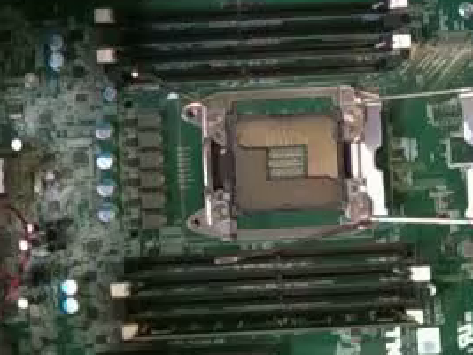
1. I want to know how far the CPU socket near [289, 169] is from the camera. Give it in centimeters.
Somewhere near 35.6 cm.
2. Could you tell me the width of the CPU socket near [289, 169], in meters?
My estimate is 0.086 m.
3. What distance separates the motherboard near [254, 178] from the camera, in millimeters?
I'd estimate 355 mm.
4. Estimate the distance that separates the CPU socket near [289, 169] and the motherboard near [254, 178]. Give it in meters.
Somewhere around 0.019 m.
